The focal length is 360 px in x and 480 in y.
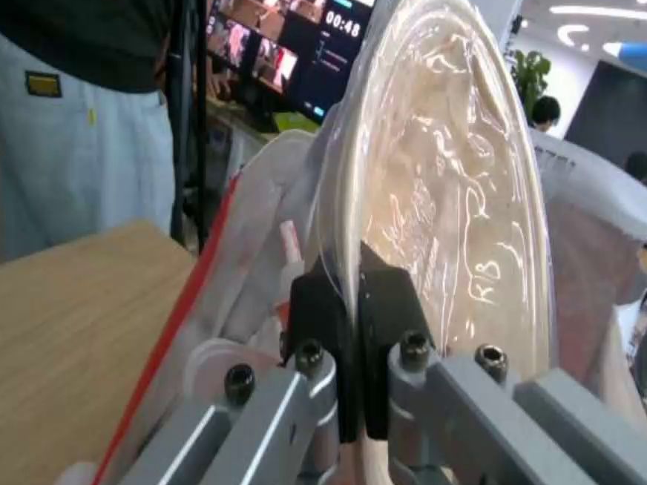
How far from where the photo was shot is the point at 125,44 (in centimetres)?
60.8

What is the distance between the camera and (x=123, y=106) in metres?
0.638

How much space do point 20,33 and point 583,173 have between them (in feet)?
2.446

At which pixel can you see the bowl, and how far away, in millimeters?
(441, 189), 190 millimeters

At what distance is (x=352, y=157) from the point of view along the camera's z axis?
0.125 m

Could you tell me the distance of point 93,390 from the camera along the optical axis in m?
0.338

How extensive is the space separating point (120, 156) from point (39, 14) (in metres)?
0.201

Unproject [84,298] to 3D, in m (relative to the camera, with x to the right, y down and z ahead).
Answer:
(-0.277, 0.049, 0.409)

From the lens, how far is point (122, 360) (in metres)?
0.373

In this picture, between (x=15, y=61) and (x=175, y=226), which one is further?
(x=175, y=226)

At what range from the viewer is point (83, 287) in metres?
0.418

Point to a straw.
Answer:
[288,242]

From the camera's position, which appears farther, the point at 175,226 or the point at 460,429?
the point at 175,226

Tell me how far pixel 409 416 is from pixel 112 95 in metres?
0.697

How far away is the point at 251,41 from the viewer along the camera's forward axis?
1.267 m

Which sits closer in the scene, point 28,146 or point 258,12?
point 28,146

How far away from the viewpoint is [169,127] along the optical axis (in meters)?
0.763

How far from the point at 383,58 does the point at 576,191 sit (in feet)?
0.688

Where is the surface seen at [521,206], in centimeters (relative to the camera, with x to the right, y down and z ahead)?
(10.7, -1.5, 19.8)
